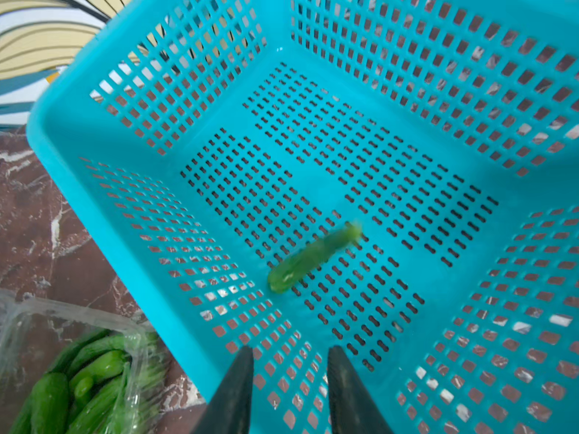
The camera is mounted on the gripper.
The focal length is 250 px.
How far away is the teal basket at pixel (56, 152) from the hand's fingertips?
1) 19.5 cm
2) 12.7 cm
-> 1
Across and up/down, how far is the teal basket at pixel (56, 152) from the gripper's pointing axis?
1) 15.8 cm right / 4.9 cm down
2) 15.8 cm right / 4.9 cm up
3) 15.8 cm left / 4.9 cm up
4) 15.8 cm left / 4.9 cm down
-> 3
